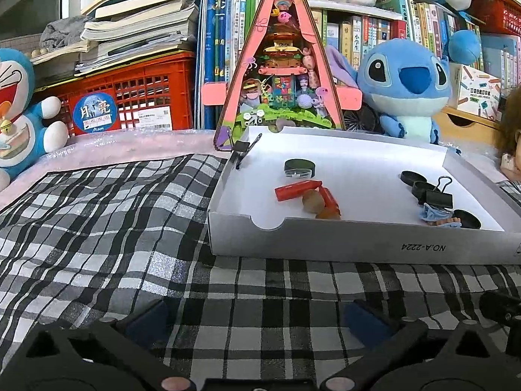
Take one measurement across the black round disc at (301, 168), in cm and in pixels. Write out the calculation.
Real size ≈ 3.3 cm
Edge pixels: (284, 167), (315, 169)
Size in pixels = √((315 − 284)² + (169 − 167)²) = 31 px
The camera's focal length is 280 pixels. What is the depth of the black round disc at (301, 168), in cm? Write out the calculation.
Depth = focal length × real size / size in pixels = 280 × 3.3 / 31 = 29.8 cm
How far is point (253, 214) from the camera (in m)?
0.225
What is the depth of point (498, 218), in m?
0.228
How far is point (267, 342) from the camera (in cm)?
13.6
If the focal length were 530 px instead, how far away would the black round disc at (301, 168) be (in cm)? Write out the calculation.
Depth = focal length × real size / size in pixels = 530 × 3.3 / 31 = 56.4 cm
